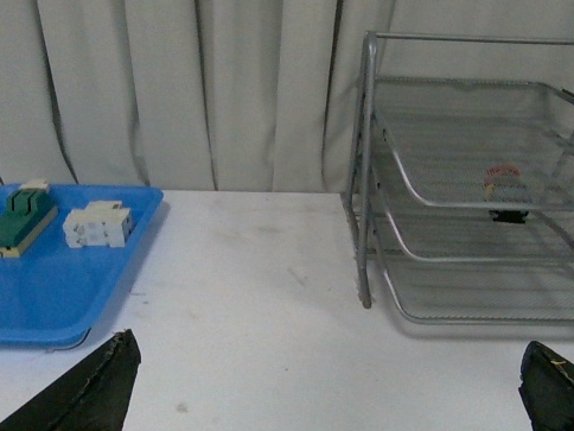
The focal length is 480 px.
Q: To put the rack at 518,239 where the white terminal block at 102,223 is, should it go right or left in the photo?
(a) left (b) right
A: (a) left
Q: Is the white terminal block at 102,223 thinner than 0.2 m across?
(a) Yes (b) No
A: (a) Yes
